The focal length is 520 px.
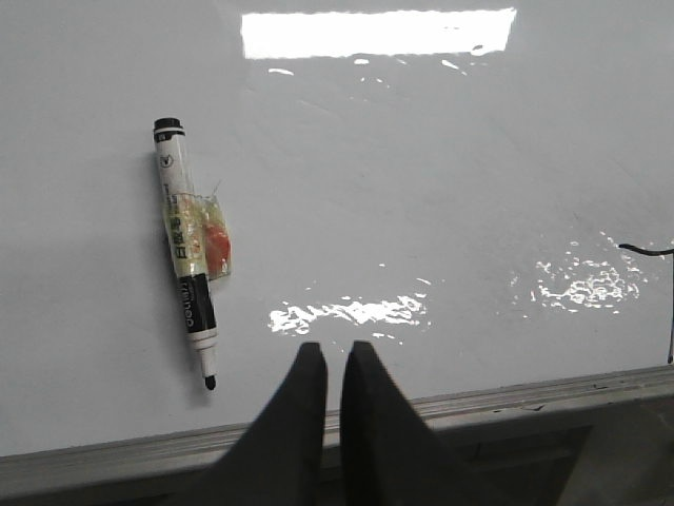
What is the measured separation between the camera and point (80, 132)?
276mm

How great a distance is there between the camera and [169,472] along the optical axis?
0.855 feet

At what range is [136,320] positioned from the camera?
270 millimetres

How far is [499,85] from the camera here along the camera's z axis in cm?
33.2

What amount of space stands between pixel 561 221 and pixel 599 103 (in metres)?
0.086

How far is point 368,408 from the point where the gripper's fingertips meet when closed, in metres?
0.033

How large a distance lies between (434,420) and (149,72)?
0.250 metres

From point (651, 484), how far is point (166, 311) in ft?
1.623

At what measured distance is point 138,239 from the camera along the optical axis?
0.275 m

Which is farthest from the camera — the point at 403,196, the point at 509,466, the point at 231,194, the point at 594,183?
the point at 509,466

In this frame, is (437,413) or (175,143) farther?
(437,413)

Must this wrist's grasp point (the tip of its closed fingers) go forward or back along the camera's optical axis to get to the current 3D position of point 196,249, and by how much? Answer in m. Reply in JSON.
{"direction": "forward", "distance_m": 0.140}

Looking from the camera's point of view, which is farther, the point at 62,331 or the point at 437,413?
the point at 437,413

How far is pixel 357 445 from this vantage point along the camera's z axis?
85 millimetres

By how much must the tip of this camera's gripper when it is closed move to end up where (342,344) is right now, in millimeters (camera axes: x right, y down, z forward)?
(3, 30, 175)

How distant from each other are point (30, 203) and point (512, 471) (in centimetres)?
39.9

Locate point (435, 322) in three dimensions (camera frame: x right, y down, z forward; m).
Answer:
(0.057, 0.053, 0.305)

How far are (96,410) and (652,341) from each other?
330 millimetres

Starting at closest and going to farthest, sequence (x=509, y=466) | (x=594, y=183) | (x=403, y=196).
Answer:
(x=403, y=196), (x=594, y=183), (x=509, y=466)

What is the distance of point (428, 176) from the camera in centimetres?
31.5

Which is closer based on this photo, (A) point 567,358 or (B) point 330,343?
(B) point 330,343

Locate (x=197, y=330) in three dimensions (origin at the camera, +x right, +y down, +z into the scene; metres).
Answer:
(-0.068, 0.048, 0.252)

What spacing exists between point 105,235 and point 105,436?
0.329 ft

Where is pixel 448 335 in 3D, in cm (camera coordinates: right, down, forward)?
(6.5, 6.1, 30.6)

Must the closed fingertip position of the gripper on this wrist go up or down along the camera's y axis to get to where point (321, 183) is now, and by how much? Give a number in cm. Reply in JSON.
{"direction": "up", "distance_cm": 6.1}

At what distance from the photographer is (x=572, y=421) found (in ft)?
1.051

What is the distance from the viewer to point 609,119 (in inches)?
13.64
